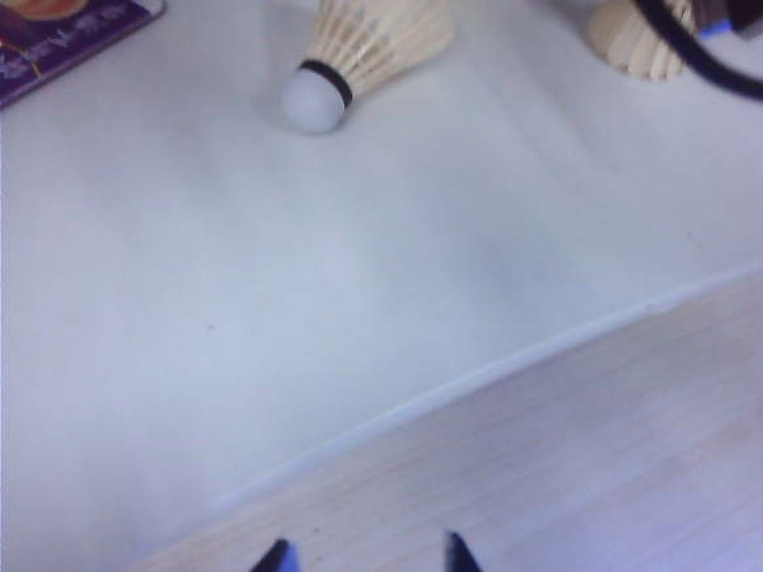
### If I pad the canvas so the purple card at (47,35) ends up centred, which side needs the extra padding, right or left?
Left

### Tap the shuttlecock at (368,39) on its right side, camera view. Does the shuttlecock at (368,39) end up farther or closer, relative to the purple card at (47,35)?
Closer

